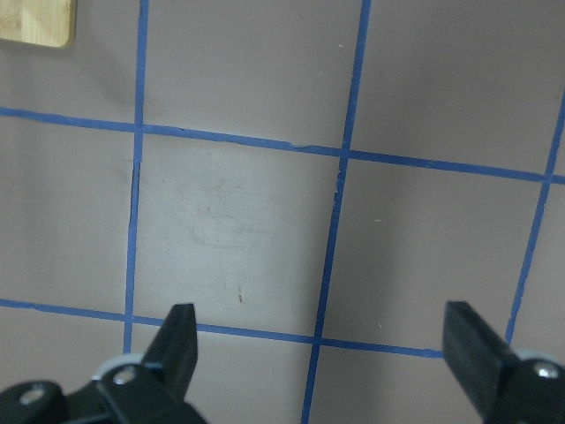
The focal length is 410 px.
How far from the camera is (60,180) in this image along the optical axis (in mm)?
484

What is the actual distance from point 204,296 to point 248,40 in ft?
1.00

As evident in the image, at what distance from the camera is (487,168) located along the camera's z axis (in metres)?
0.48

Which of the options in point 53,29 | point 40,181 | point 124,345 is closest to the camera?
point 53,29

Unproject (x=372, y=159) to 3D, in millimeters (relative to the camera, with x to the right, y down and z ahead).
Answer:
(96, -59, 477)

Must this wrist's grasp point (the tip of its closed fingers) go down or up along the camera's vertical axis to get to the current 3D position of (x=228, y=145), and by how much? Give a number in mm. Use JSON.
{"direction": "up", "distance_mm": 114}

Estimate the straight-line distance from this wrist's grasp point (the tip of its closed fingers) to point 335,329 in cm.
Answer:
37.9

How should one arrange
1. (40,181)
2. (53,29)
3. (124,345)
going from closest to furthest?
(53,29), (40,181), (124,345)

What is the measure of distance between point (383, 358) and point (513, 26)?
41.5 centimetres

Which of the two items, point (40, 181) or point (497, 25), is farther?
point (40, 181)

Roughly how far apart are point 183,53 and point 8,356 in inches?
17.42

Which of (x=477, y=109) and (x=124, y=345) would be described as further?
(x=124, y=345)

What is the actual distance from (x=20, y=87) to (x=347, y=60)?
36.8cm

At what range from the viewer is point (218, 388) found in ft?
1.76

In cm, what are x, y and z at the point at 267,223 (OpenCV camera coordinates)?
(-2.7, 1.6, 49.3)

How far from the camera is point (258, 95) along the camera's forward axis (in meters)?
0.46

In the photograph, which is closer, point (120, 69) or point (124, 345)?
point (120, 69)

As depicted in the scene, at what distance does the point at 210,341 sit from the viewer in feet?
1.72

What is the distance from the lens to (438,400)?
0.54 meters

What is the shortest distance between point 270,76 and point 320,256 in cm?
21.7

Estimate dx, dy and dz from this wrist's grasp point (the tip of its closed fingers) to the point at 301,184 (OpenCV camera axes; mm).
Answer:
(3, -69, 324)

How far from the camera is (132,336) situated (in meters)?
0.52

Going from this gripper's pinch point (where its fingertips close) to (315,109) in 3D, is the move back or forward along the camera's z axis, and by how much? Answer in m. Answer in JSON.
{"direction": "forward", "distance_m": 0.308}

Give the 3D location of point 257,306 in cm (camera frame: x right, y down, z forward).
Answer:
(-4.0, 11.8, 51.3)

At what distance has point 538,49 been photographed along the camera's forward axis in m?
0.45

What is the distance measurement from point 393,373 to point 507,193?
0.866 ft

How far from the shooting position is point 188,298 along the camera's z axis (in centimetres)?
51.2
